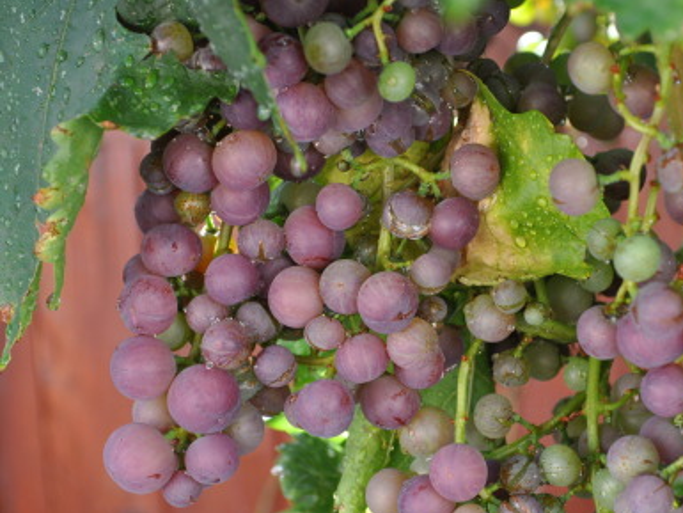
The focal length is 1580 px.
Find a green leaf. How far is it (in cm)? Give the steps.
Location: (524, 201)
Opposite edges: (485, 87), (533, 277)
Size in pixels = sqrt((533 - 485)^2 + (277 - 87)^2) = 196 px
Physical size: about 4.5 cm
Depth = focal length * physical size / size in pixels = 1580 * 4.5 / 196 = 36.3 cm
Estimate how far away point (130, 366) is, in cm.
35.6
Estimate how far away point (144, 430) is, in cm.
36.0
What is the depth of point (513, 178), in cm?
36.1
